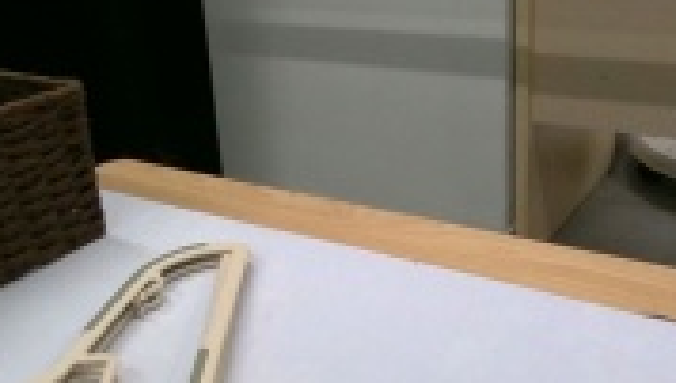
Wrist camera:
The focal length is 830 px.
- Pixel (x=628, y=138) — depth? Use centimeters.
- 205.7cm
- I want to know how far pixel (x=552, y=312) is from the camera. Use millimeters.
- 468mm
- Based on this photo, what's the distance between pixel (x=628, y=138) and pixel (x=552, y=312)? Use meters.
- 1.704m
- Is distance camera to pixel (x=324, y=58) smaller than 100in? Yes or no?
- Yes
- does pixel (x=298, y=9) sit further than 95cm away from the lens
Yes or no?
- Yes
